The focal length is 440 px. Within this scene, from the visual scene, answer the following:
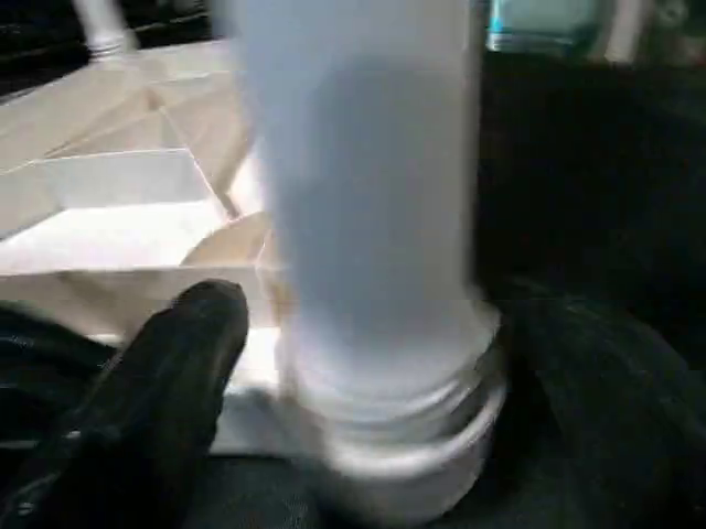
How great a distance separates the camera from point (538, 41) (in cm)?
143.2

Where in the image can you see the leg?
[364,220]
